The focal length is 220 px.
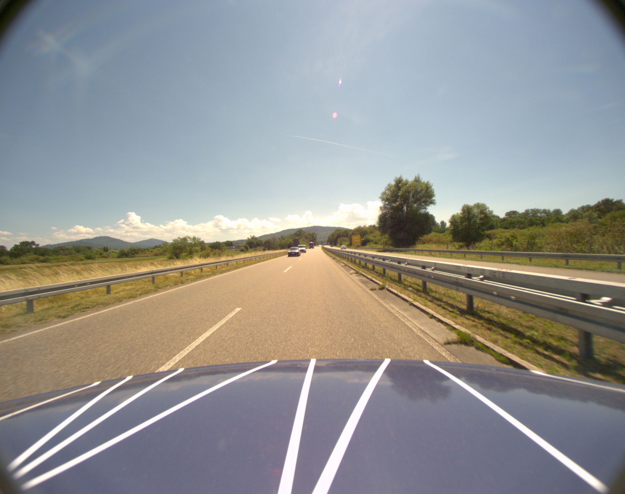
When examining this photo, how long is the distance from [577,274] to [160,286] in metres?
19.1

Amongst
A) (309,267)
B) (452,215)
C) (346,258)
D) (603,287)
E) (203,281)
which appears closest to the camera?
(603,287)

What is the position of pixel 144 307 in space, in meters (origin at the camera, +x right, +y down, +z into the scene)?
(-5.06, 1.74, 6.55)

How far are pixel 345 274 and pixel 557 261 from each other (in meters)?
13.2

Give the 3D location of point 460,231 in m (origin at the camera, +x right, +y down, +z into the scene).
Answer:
(33.75, -4.03, 50.31)

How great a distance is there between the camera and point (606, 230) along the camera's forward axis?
17.0m

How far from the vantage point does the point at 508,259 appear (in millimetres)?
17369

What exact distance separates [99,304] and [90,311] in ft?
1.84

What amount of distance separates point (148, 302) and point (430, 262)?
1965cm

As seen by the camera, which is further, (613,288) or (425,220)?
(425,220)

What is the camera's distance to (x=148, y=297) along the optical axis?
7915mm

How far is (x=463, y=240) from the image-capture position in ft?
171

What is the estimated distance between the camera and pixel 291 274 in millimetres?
13331

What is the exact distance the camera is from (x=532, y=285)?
8.06 m

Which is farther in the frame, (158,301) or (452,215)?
(452,215)

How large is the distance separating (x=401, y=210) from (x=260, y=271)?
115 feet

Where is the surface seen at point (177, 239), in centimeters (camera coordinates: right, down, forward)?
(-2998, -218, 4842)

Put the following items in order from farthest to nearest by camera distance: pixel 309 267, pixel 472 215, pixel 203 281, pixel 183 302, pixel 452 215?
pixel 452 215, pixel 472 215, pixel 309 267, pixel 203 281, pixel 183 302

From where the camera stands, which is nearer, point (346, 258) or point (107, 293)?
point (107, 293)

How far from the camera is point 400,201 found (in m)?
40.7

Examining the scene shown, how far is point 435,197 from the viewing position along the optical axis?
41.5 metres

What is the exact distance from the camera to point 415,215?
39.9 metres

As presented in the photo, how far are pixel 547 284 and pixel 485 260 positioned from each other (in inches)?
392
